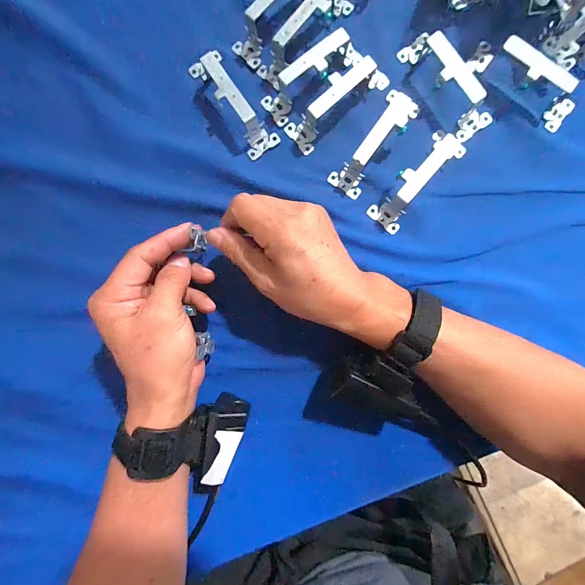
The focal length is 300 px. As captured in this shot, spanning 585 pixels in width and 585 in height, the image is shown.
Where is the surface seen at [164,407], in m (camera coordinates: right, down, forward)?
(-0.093, 0.083, 0.218)

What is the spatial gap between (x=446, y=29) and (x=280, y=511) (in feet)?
1.59

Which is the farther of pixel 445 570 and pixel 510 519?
pixel 510 519

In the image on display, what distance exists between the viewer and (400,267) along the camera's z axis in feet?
0.92

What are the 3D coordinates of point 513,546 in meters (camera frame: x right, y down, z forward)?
(0.640, 0.734, 0.873)

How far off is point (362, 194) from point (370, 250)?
5.3 cm

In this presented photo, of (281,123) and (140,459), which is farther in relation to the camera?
(281,123)

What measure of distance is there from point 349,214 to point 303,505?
28.2 cm

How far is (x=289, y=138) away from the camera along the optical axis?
0.941 feet

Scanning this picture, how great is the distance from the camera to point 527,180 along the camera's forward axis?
0.941ft

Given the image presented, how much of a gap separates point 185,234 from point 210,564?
29.5 centimetres

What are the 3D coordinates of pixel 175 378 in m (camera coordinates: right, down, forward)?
(-0.085, 0.062, 0.218)

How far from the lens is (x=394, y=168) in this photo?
0.28 metres

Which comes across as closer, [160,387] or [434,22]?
[160,387]

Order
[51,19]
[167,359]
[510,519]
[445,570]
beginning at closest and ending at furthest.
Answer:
[167,359] → [445,570] → [51,19] → [510,519]

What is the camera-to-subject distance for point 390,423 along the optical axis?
0.28m

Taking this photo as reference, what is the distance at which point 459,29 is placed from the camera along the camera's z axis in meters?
0.28

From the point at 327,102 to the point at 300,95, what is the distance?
3.1 centimetres

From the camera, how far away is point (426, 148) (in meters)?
0.28

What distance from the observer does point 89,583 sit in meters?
0.22

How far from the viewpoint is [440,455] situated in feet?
0.91

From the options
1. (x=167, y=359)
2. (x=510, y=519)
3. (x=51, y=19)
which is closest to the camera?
(x=167, y=359)

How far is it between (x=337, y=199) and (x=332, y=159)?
38 millimetres
